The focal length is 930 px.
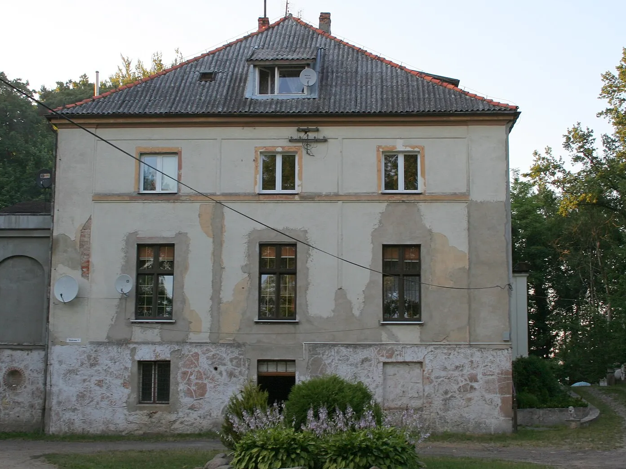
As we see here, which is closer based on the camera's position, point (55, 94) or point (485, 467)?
point (485, 467)

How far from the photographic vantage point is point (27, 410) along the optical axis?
86.7ft

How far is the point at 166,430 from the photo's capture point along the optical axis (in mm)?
25683

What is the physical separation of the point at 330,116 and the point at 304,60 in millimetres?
2237

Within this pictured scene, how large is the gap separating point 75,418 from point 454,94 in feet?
46.9

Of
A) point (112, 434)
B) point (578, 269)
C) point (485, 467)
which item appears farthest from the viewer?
point (578, 269)

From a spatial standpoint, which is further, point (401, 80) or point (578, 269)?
point (578, 269)

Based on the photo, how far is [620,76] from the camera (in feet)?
144

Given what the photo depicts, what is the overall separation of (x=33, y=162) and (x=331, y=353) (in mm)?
27509

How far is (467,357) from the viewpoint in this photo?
84.0 feet

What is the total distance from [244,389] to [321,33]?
50.4 ft

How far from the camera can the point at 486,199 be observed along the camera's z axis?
86.4ft

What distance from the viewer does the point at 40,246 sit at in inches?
1100

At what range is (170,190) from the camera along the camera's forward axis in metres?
26.9

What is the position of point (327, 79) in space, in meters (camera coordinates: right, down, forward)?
(0.45, -4.73, 28.28)

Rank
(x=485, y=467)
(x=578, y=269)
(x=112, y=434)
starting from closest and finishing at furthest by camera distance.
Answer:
(x=485, y=467) → (x=112, y=434) → (x=578, y=269)

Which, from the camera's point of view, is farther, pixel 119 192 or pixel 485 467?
pixel 119 192

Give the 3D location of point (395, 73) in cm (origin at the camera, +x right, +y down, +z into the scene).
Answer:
(252, -493, 2848)

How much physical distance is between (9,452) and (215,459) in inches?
267

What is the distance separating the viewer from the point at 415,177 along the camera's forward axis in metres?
26.7

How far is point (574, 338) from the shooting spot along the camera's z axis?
52.1 metres

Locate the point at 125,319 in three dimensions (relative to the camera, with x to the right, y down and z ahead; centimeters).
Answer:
(-535, 242, 2627)

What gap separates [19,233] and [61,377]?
489 cm
